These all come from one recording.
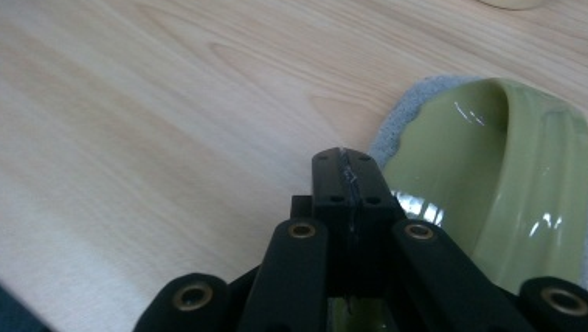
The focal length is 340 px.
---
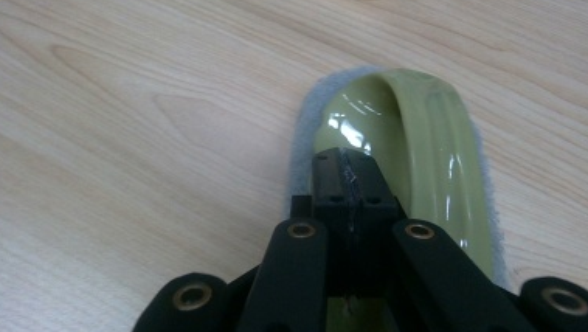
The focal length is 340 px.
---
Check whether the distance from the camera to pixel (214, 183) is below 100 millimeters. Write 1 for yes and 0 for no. 0
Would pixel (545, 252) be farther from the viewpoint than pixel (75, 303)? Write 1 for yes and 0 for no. 1
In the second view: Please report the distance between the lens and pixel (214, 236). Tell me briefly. Looks like 132 millimeters.
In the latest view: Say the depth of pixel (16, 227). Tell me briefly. 128 millimeters.
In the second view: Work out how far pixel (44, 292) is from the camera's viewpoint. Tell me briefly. Roughly 119 millimeters.
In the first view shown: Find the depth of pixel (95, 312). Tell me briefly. 113 millimeters from the camera.
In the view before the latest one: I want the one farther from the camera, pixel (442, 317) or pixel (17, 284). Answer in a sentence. It's pixel (17, 284).
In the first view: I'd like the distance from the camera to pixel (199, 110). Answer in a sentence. Pixel (199, 110) sits about 151 millimeters away.
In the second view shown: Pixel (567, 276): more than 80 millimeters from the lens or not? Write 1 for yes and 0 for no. 1
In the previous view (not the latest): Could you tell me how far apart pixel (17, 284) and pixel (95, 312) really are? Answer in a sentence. The distance is about 29 millimeters.
